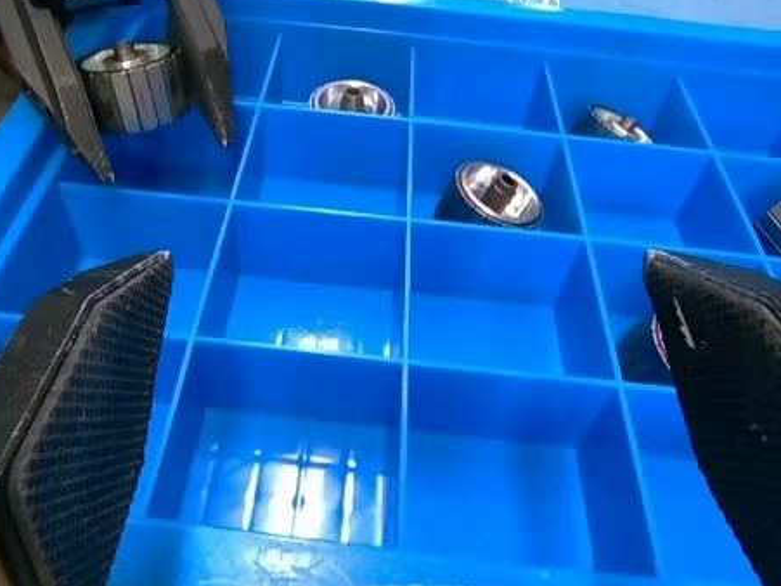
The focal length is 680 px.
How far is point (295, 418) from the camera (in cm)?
19.9
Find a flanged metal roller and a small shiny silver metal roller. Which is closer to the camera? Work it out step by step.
Flanged metal roller: pixel (135, 87), depth ≈ 20.6 cm
Small shiny silver metal roller: pixel (489, 195), depth ≈ 23.2 cm
Comparison: 20.6 < 23.2
Closer to the camera: flanged metal roller
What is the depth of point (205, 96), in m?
0.219
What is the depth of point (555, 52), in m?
0.268
